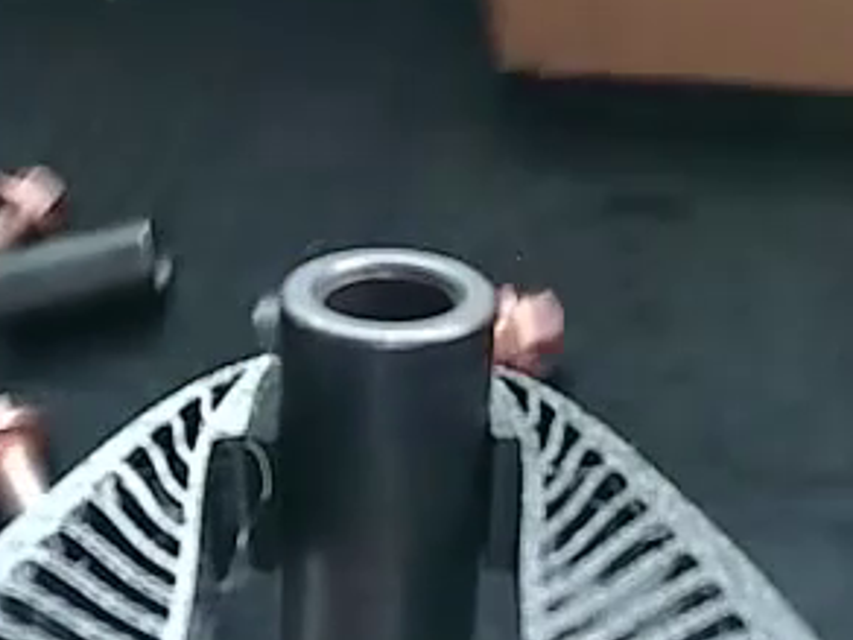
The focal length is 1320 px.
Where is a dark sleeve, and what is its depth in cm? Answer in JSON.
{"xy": [381, 463], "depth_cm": 11.6}
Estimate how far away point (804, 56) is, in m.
0.279
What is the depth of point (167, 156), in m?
0.321
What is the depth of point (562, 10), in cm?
28.8
